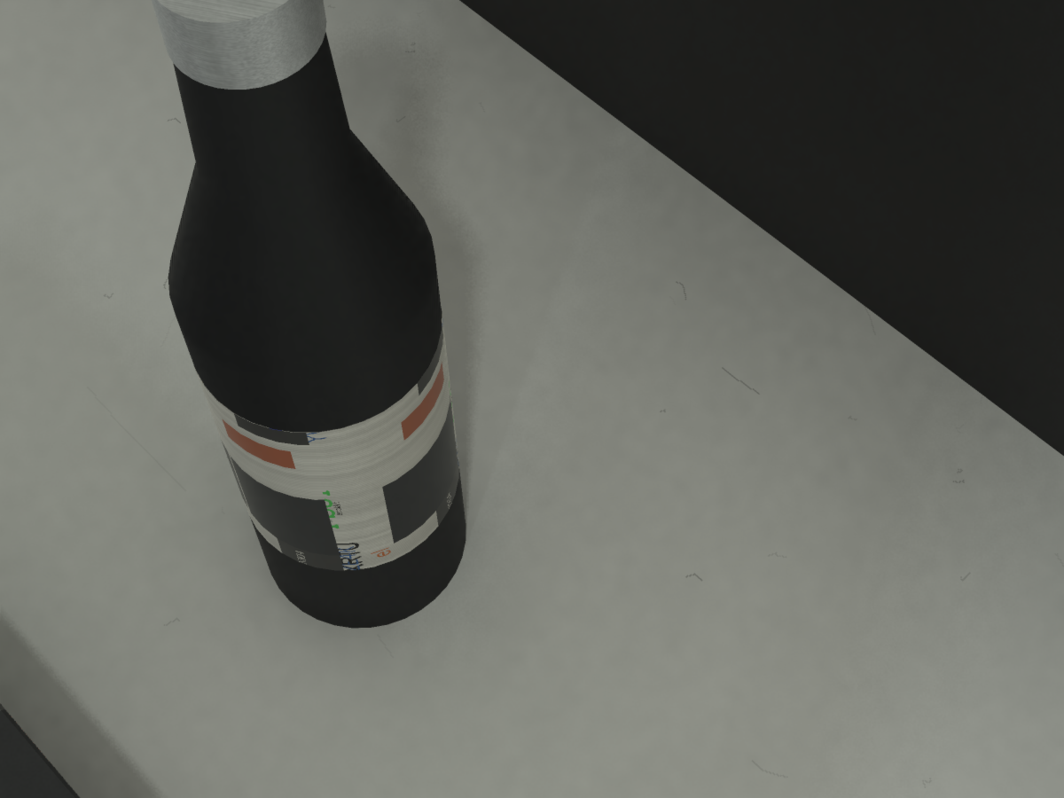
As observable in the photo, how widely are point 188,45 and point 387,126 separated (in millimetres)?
281

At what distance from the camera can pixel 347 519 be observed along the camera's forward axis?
40.8cm

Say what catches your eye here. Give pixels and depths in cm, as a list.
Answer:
- bottle (312, 318): 34.0 cm

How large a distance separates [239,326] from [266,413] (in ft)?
0.09

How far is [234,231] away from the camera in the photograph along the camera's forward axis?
1.074ft

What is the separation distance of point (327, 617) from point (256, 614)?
0.072ft

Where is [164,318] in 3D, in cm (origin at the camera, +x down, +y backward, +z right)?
(-2.6, -52.4, -11.9)

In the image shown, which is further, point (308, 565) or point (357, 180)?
point (308, 565)

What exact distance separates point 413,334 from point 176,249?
55 millimetres

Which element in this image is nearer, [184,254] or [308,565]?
[184,254]

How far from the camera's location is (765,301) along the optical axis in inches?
20.63

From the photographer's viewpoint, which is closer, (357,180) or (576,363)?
(357,180)

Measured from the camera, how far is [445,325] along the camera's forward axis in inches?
20.52

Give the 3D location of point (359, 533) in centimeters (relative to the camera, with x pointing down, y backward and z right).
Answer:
(3.4, -41.6, -4.4)

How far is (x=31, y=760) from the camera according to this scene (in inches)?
15.43

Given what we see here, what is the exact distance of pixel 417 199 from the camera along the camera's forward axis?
0.55 metres

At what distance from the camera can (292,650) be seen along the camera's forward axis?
0.47 m

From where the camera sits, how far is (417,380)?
1.232ft
